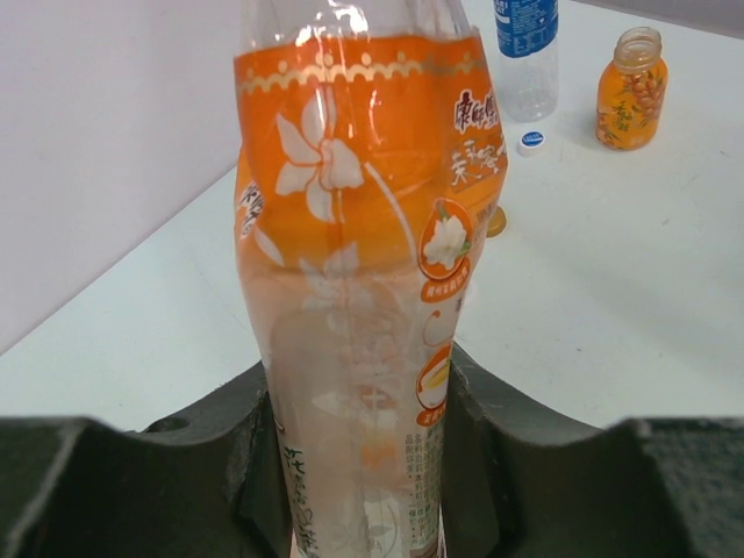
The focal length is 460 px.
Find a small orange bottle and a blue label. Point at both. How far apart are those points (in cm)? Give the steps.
Small orange bottle: at (634, 80), depth ≈ 44.0 cm
Blue label: at (526, 22), depth ≈ 46.6 cm
Difference in the image plane ≈ 12.1 cm
Depth difference = 46.6 − 44.0 = 2.6 cm
Total distance = √(difference in the image plane² + depth difference²) = √(12.1² + 2.6²) = 12.4 cm
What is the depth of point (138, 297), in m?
0.642
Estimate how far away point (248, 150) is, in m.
0.077
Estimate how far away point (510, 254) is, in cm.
48.5
